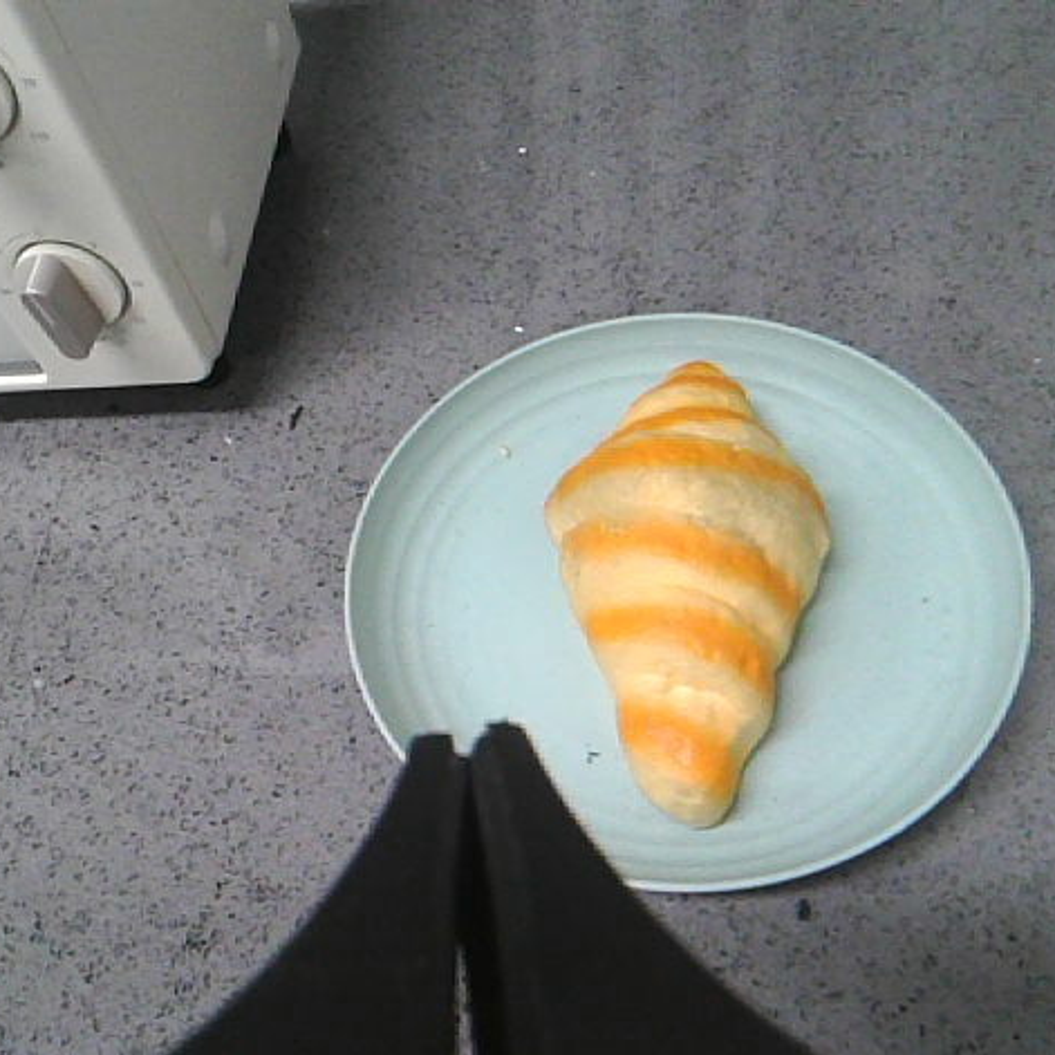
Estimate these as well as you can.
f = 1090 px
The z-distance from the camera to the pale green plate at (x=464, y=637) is 0.350 meters.
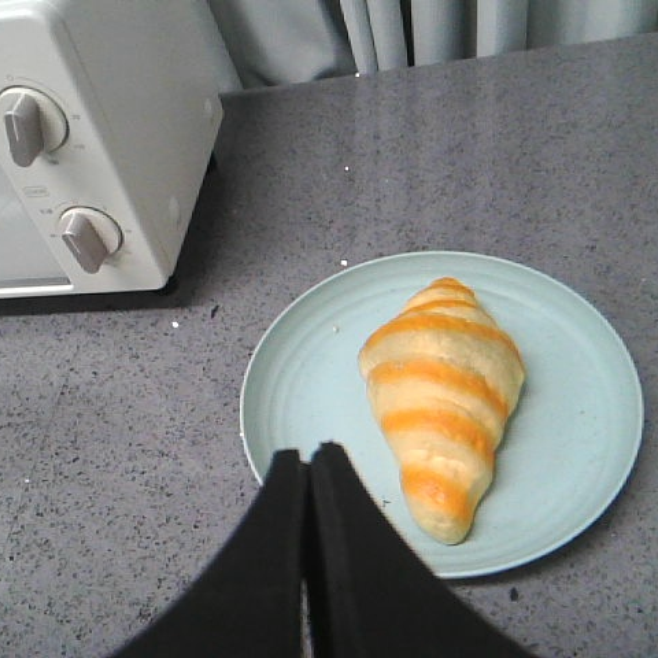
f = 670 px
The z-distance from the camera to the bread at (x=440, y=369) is 0.323 meters.
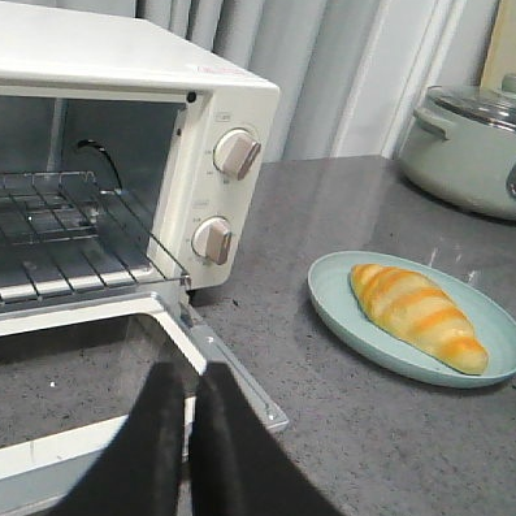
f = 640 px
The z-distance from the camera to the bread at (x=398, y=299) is 0.577 meters.
